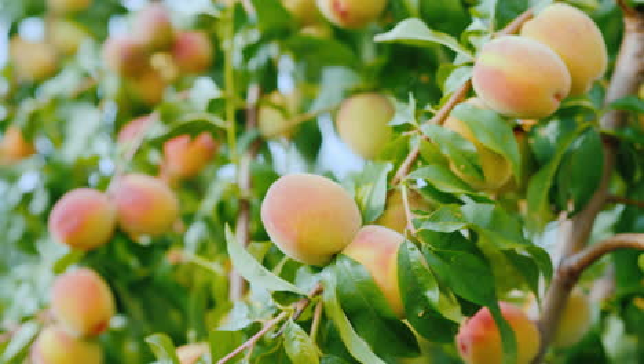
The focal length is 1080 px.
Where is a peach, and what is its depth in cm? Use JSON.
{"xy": [310, 217], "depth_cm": 68.4}
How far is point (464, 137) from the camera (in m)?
0.73
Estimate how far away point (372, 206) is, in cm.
71.7
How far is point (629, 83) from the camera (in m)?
0.81
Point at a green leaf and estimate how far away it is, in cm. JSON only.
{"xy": [421, 36], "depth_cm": 74.6}
